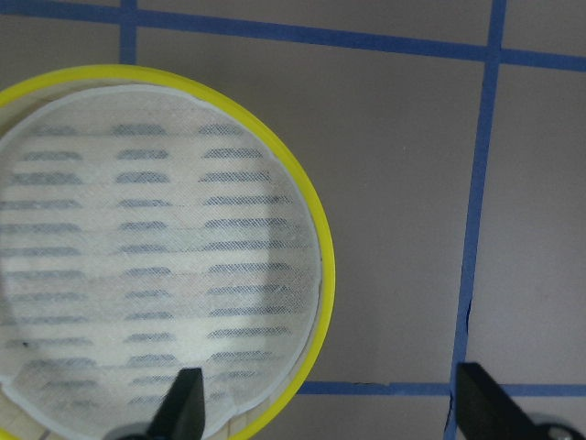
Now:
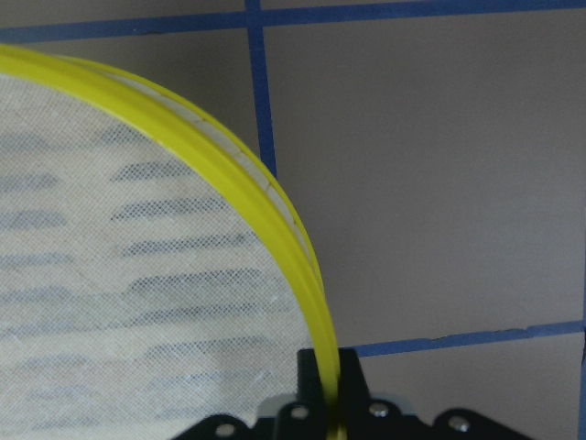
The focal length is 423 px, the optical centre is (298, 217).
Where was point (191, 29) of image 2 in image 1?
[56, 16]
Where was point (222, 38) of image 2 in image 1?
[88, 30]
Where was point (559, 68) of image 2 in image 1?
[445, 117]
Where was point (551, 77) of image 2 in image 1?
[435, 125]
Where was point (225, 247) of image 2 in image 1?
moved
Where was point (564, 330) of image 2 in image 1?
[428, 391]
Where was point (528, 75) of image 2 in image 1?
[412, 120]
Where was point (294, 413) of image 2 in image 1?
on the gripper
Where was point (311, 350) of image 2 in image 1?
moved
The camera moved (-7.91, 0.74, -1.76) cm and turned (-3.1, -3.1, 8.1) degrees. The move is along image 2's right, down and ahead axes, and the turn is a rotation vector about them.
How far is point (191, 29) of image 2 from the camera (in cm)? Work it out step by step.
Same point in image 1: (56, 16)
Lens distortion: small
Corrected for the turn = (56, 16) rotated by (3.1, 3.1, -8.1) degrees = (53, 29)
Shift in x = 53 - 191 = -138 px
Pixels from centre = 53 - 298 = -245 px
Depth = (focal length * move right - pixels from centre * move ahead) / shift = (423 * (-7.91) - (-245) * (-1.76)) / (-138) = (-3345.93 - 431.2) / (-138) = -3777.13 / (-138) = 27.4 cm
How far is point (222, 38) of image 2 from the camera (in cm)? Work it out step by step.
Same point in image 1: (88, 30)
Lens distortion: small
Corrected for the turn = (88, 30) rotated by (3.1, 3.1, -8.1) degrees = (86, 38)
Shift in x = 86 - 222 = -136 px
Pixels from centre = 86 - 298 = -212 px
Depth = (focal length * move right - pixels from centre * move ahead) / shift = (423 * (-7.91) - (-212) * (-1.76)) / (-136) = (-3345.93 - 373.12) / (-136) = -3719.05 / (-136) = 27.3 cm
